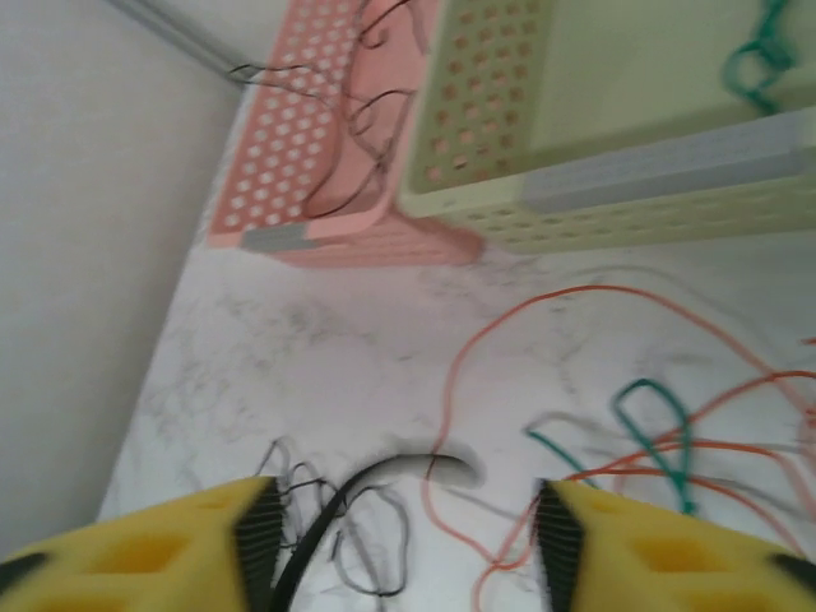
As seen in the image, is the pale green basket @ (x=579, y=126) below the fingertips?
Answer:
no
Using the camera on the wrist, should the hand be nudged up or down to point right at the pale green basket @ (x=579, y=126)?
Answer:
up
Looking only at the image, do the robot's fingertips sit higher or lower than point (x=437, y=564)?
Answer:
higher
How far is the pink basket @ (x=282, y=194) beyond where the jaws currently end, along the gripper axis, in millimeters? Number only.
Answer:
348
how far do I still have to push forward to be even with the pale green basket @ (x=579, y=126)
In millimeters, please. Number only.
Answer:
214
